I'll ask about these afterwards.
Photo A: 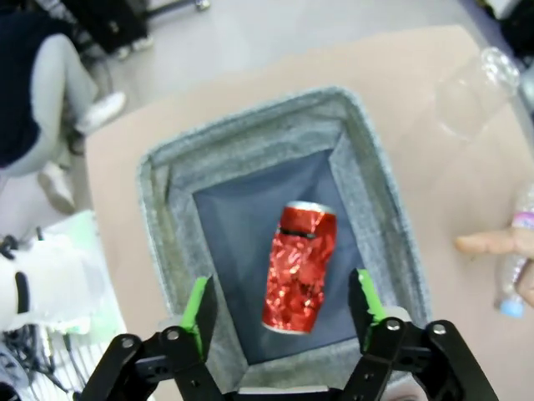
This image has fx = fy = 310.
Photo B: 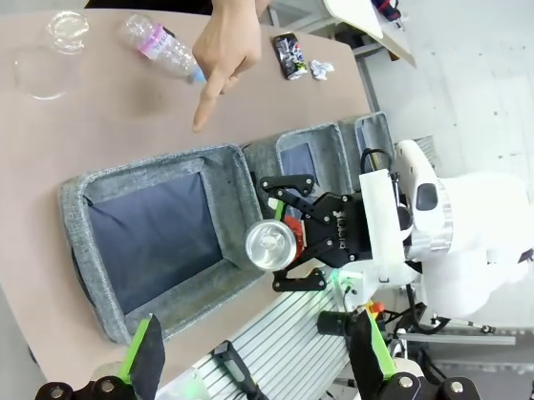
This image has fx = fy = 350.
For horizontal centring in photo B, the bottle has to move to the right.
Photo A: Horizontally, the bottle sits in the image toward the right.
